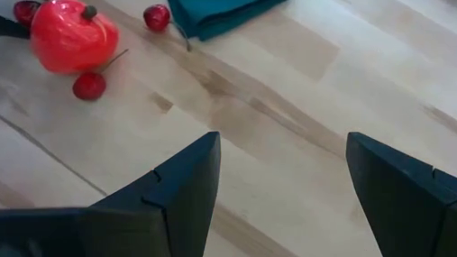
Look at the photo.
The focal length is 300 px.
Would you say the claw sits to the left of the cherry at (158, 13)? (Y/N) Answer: N.
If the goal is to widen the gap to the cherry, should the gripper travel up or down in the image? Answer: Down.
